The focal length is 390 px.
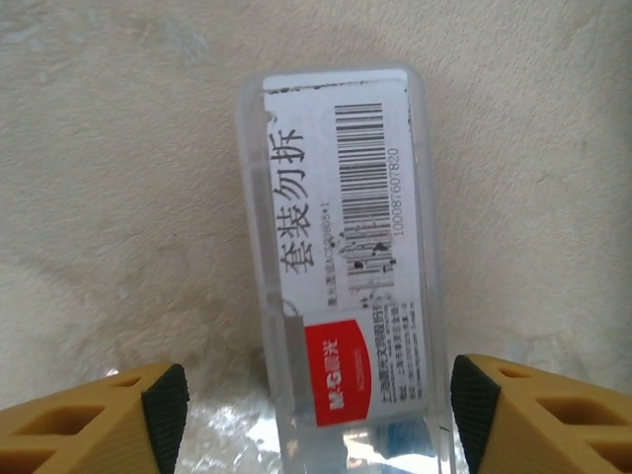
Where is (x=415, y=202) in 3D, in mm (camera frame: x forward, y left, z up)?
(82, -22, 7)

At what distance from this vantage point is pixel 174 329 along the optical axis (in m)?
0.096

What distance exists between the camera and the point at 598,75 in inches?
3.88

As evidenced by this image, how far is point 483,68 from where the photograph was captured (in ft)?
0.315

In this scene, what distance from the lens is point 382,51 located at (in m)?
0.094

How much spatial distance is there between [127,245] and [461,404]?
87 mm

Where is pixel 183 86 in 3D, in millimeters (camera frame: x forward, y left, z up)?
(91, 30, 35)

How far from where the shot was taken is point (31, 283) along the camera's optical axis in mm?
92

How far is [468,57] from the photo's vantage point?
95 mm

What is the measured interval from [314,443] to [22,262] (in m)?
0.081

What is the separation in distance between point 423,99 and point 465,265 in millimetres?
43

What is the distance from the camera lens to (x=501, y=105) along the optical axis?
3.83 inches

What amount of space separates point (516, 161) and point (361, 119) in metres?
0.047

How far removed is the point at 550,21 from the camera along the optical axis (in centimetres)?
9.6

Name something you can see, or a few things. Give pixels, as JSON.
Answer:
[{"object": "slim clear packet", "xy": [341, 257]}]
